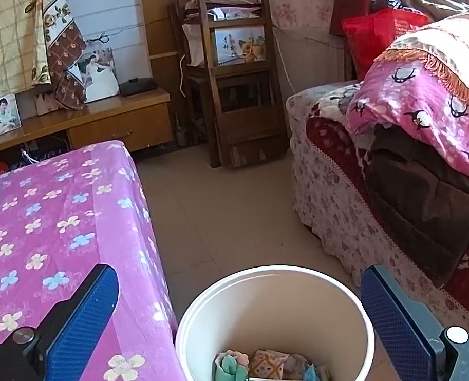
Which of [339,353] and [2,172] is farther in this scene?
[2,172]

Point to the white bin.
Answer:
(274,356)

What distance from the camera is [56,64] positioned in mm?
1290

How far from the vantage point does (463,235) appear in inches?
17.03

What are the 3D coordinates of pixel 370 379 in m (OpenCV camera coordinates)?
(0.328, 0.463, 0.621)

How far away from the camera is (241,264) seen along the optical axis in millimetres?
1027

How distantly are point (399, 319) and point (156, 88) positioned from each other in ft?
5.760

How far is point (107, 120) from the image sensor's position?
1463 millimetres

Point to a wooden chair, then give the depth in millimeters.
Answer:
(232, 84), 1500 millimeters

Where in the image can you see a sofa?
(335, 177)

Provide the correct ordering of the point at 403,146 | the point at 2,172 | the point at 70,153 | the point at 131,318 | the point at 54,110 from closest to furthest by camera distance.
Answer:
the point at 131,318 → the point at 403,146 → the point at 70,153 → the point at 2,172 → the point at 54,110

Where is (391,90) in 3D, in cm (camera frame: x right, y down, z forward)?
(30.4, -19.1, 53.7)

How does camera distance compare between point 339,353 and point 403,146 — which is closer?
point 339,353

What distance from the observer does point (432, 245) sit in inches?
18.56

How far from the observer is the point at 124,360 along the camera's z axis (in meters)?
0.278

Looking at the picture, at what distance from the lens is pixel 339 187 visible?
80.5cm

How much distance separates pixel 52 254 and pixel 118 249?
119 mm

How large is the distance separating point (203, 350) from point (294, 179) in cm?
74.4

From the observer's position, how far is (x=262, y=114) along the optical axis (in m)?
1.541

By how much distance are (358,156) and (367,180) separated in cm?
10.3
